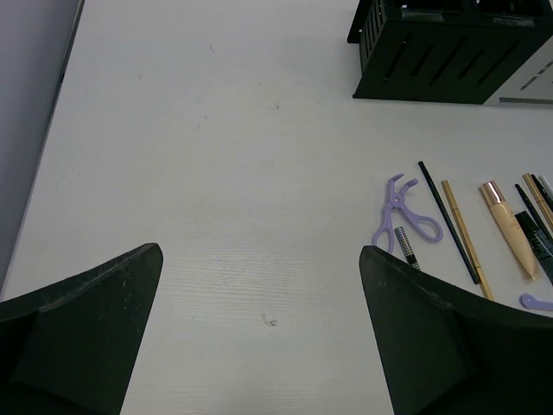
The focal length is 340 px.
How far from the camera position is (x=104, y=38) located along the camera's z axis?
475 mm

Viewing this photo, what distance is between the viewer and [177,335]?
35.3 centimetres

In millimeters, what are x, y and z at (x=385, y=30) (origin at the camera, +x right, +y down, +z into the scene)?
(120, -194, 355)

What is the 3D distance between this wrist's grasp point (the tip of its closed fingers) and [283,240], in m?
0.244

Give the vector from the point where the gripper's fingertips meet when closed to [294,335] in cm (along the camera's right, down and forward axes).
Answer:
(2.8, 11.4, 21.0)

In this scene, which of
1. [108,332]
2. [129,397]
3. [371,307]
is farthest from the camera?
[129,397]

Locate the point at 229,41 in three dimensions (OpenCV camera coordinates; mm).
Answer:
(-63, -248, 485)

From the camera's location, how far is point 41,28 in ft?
1.502

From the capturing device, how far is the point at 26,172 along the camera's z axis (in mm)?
411

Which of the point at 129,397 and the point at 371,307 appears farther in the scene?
the point at 129,397

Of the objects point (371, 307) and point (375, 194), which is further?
point (375, 194)

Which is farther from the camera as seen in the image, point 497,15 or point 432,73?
point 432,73

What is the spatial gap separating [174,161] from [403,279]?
0.366 meters

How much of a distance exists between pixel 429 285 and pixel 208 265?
0.309 meters

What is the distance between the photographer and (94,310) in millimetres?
95

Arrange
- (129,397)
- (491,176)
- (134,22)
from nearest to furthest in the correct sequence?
(129,397) → (491,176) → (134,22)

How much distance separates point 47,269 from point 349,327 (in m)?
0.336

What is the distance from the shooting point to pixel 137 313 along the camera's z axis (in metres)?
0.125

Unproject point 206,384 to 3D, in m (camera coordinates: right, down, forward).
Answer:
(-0.068, 0.173, 0.339)

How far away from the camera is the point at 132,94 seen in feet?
1.466

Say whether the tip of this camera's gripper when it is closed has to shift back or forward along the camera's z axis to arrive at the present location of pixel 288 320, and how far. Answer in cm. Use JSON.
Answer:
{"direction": "forward", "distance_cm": 21.5}

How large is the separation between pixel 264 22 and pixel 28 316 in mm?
530

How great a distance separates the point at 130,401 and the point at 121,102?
356 millimetres

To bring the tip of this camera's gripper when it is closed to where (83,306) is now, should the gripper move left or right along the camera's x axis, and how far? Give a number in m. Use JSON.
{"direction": "left", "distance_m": 0.045}

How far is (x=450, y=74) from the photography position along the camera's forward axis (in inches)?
16.39

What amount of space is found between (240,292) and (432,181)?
0.275m

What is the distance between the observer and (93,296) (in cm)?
9.5
